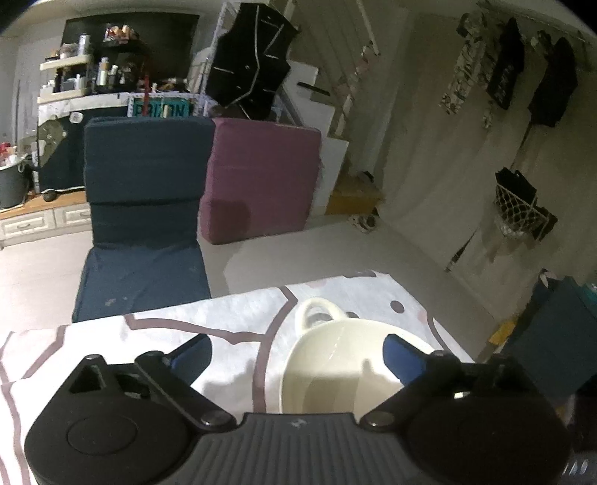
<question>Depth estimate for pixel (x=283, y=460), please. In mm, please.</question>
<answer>47 mm.</answer>
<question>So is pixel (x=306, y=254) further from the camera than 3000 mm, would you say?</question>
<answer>No.</answer>
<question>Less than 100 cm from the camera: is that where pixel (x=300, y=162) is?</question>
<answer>No.</answer>
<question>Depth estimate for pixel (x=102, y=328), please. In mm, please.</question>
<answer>229 mm.</answer>
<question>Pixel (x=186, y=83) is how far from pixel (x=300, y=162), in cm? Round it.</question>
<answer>96 cm.</answer>
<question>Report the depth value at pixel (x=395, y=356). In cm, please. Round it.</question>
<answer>12 cm.</answer>
